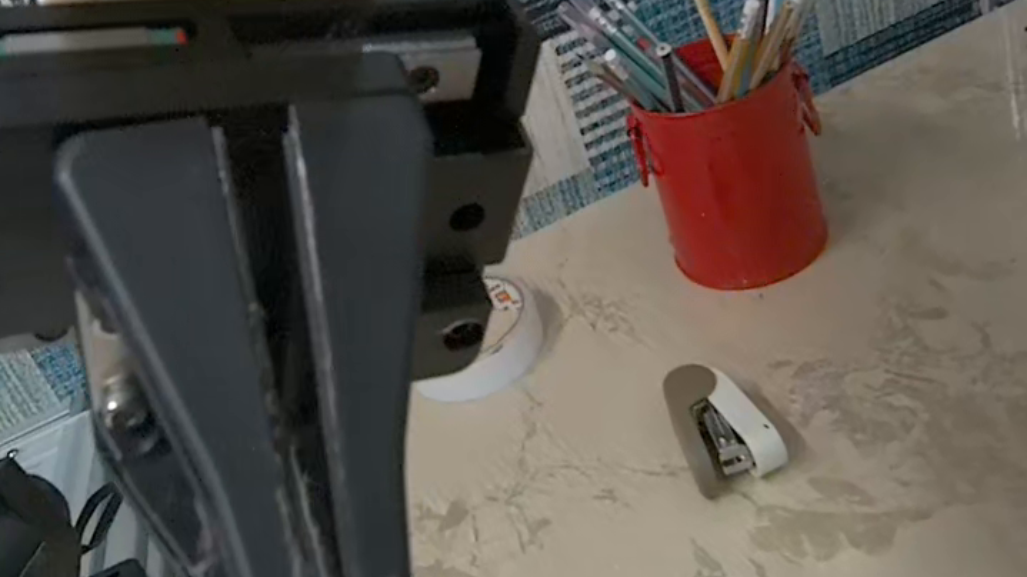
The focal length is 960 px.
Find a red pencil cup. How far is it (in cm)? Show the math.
Position in the image: (726, 163)
Opposite edges: (663, 207), (811, 163)
Span in the image = √((811 − 663)² + (207 − 163)²) = 154 px
Physical span ≈ 8.4 cm
Distance from the camera = focal length × physical span / span in the image = 960 × 8.4 / 154 = 52.4 cm
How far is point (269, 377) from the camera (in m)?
0.124
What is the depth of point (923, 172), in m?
0.597
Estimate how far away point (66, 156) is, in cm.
13.4
